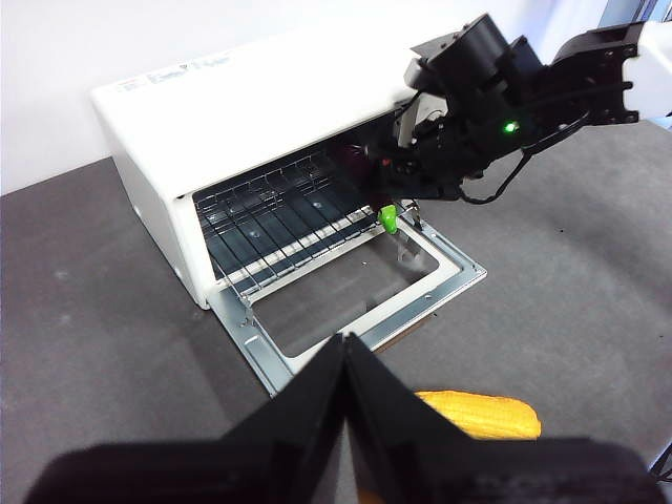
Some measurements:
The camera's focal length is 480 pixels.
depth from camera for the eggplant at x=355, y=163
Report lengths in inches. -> 23 in
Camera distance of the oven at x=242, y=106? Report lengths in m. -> 0.50 m
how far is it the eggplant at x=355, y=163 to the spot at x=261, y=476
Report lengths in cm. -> 56 cm
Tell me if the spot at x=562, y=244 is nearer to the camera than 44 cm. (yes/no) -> no
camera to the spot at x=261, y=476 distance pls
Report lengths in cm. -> 5 cm
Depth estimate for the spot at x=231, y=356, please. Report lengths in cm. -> 54 cm
